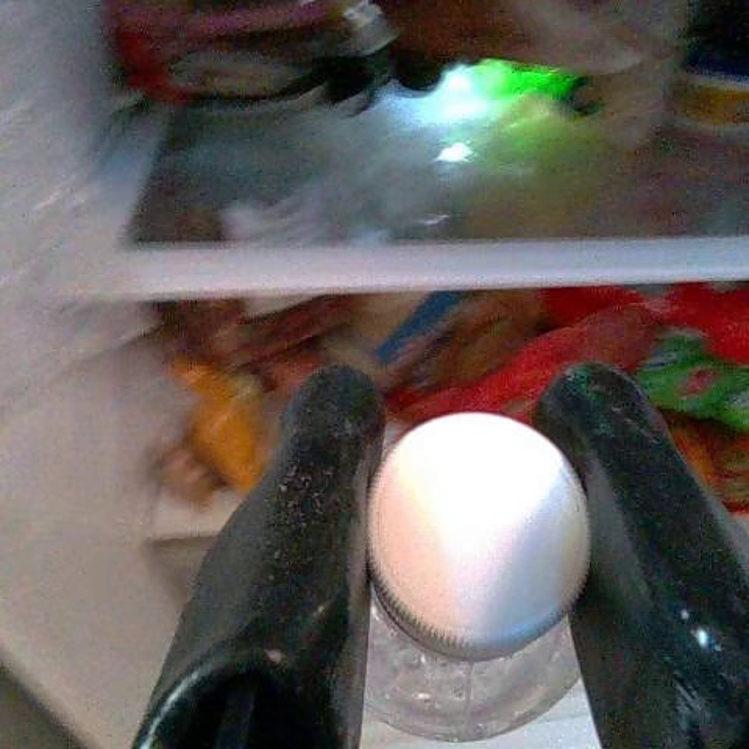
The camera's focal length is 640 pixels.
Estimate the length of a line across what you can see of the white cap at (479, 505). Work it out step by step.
True span ~ 3.1 cm
Endpoints: (479, 414), (479, 659)
Span in the image = 659 - 414 = 245 px
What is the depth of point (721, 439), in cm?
47.3
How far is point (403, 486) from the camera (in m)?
0.077
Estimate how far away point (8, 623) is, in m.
0.306
